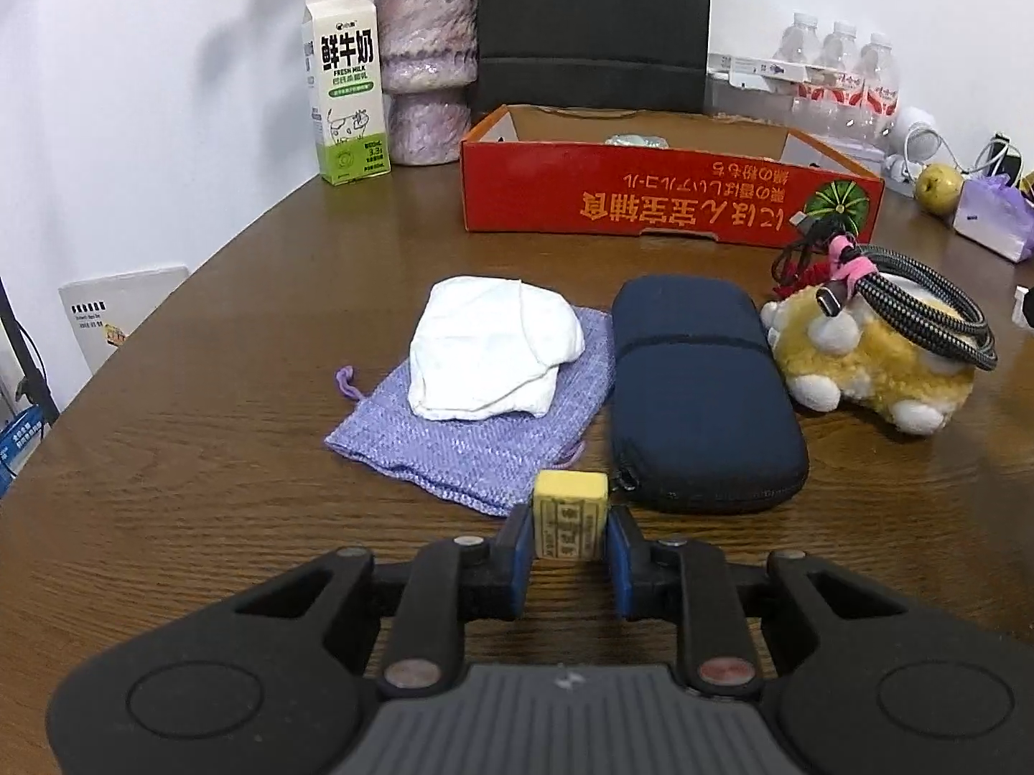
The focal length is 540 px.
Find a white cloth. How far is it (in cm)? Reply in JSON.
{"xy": [491, 349], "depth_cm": 23.5}
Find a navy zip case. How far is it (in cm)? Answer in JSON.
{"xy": [701, 388], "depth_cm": 19.4}
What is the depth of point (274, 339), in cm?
27.1
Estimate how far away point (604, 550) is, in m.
0.148
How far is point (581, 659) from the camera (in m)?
0.138
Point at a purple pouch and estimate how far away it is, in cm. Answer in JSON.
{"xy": [473, 428], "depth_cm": 20.3}
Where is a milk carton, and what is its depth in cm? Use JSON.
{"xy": [345, 87], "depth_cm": 47.3}
